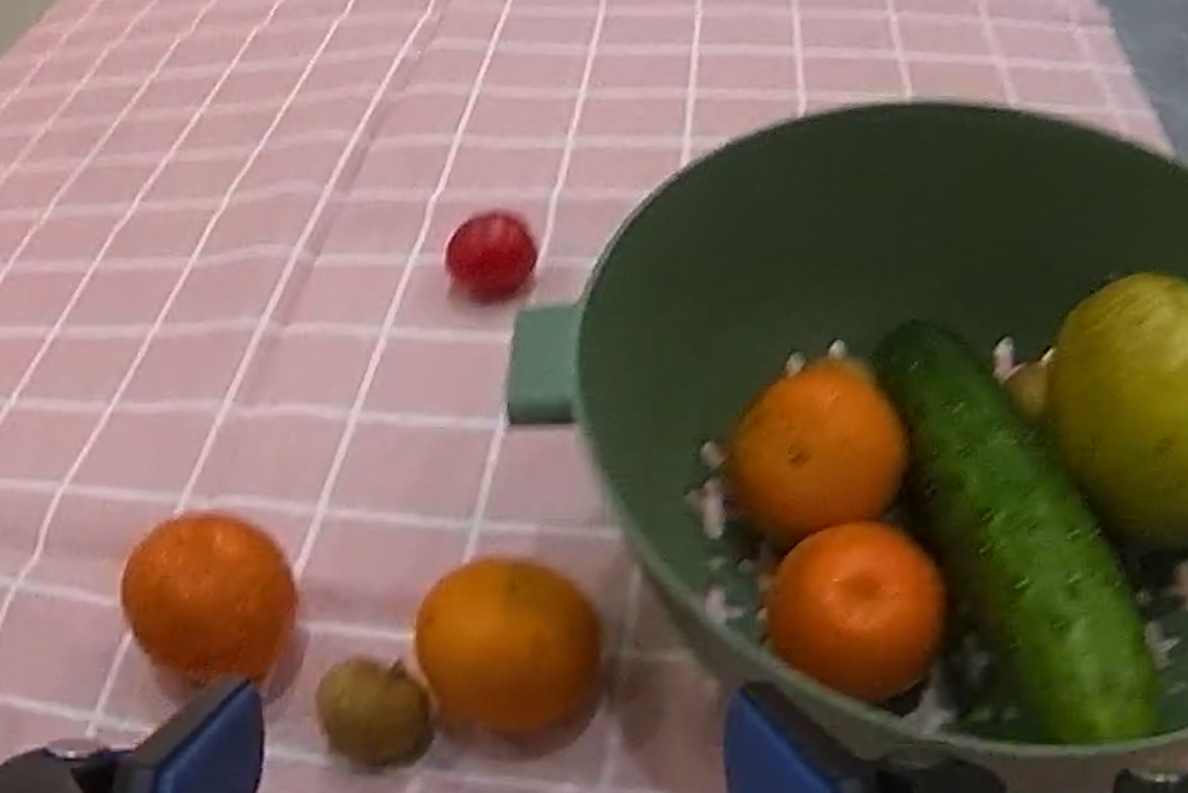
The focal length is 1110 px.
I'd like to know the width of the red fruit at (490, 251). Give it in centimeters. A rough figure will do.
3

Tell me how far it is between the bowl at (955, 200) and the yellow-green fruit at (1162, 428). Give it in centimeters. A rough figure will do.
10

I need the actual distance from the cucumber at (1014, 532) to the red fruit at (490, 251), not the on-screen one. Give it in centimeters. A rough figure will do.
20

